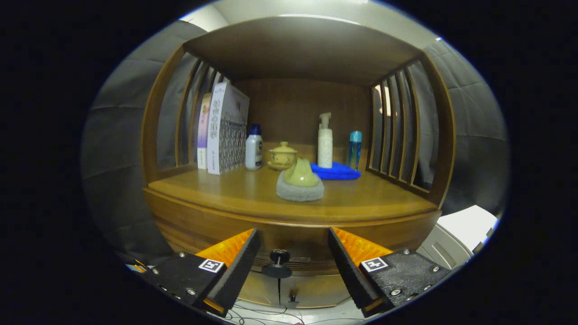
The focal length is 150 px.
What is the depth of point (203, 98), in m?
0.307
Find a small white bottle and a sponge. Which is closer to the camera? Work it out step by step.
Small white bottle: at (254, 146), depth ≈ 36.7 cm
Sponge: at (295, 193), depth ≈ 21.5 cm
Compare the depths: 21.5 < 36.7
Closer: sponge
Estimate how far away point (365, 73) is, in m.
0.322
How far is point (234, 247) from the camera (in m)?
0.104
